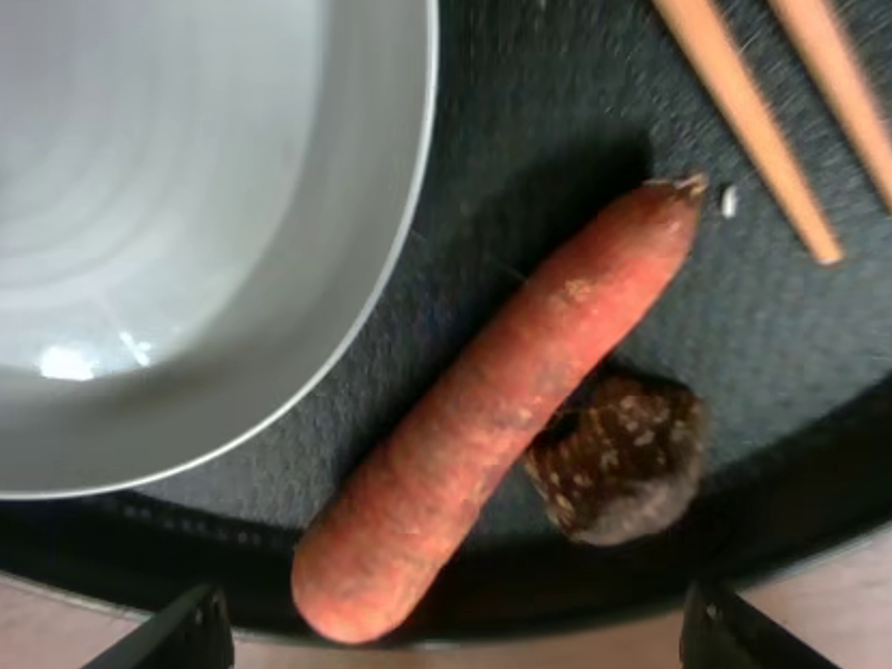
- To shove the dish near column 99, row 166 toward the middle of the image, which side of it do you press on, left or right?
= left
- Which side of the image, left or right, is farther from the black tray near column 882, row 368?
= left
